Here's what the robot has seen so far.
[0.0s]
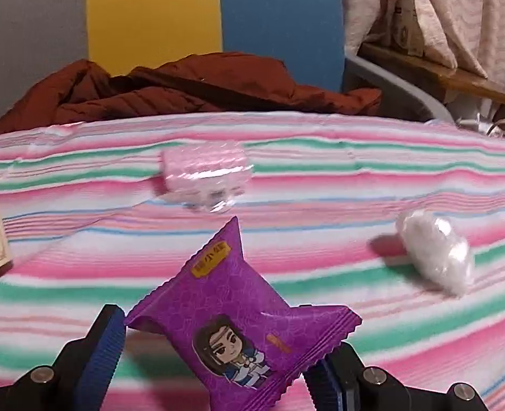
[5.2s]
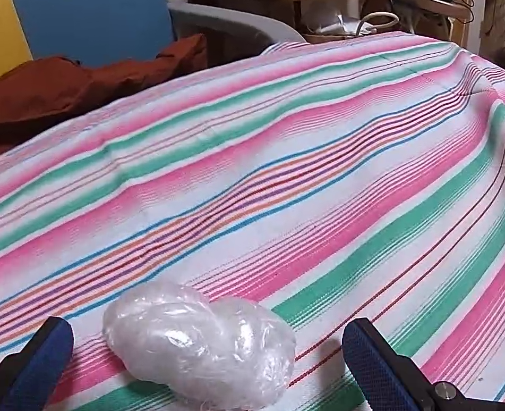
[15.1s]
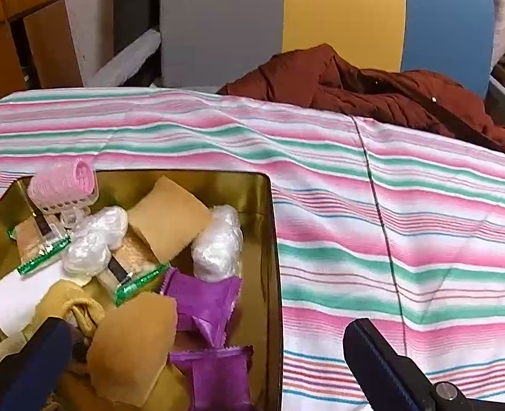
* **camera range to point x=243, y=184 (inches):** 11.4
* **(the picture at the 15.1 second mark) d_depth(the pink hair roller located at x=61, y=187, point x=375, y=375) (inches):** 6.7
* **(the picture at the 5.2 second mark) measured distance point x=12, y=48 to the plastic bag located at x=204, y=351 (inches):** 32.2
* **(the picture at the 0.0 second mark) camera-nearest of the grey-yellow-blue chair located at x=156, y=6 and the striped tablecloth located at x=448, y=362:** striped tablecloth
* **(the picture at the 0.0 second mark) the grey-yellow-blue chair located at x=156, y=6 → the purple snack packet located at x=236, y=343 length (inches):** 35.5
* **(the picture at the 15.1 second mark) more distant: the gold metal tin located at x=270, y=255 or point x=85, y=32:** point x=85, y=32
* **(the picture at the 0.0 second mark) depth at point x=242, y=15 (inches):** 31.0
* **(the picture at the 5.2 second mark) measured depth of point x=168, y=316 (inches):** 3.7
